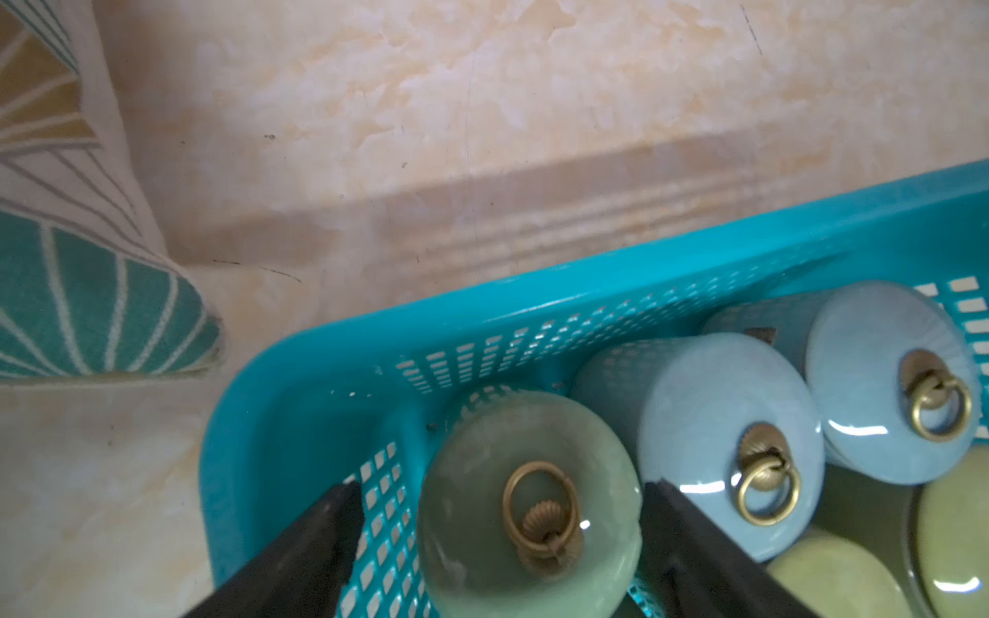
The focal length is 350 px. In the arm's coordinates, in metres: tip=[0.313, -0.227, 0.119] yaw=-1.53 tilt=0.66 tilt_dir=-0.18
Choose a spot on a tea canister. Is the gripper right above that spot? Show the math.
Tea canister: pixel (705, 404)
Where the gripper would land: (490, 482)
Gap right in the image ≈ 0.081 m
Gap up in the image ≈ 0.022 m
Image right, in the arm's axes = (cos(yaw), sin(yaw)) = (cos(-1.53), sin(-1.53)) = (0.041, -0.999)
Image up, in the arm's axes = (-sin(yaw), cos(yaw)) = (0.999, 0.041)
Move = gap right * image right + gap up * image up = 0.081 * (0.041, -0.999) + 0.022 * (0.999, 0.041) = (0.025, -0.080) m
Target = tip + move = (0.313, -0.227) + (0.025, -0.080) = (0.338, -0.307) m
Distance to move = sqrt(0.025^2 + (-0.080)^2) = 0.084 m
Lined up (within 0.02 m)? 0.084 >= 0.02, so no
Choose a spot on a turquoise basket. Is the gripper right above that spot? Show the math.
Turquoise basket: pixel (331, 410)
Where the gripper would land: (490, 482)
Gap right in the image ≈ -0.054 m
Gap up in the image ≈ 0.020 m
Image right, in the arm's axes = (cos(yaw), sin(yaw)) = (cos(-1.53), sin(-1.53)) = (0.041, -0.999)
Image up, in the arm's axes = (-sin(yaw), cos(yaw)) = (0.999, 0.041)
Move = gap right * image right + gap up * image up = -0.054 * (0.041, -0.999) + 0.020 * (0.999, 0.041) = (0.018, 0.055) m
Target = tip + move = (0.313, -0.227) + (0.018, 0.055) = (0.331, -0.172) m
Distance to move = sqrt(0.018^2 + 0.055^2) = 0.058 m
Lined up (within 0.02 m)? 0.058 >= 0.02, so no
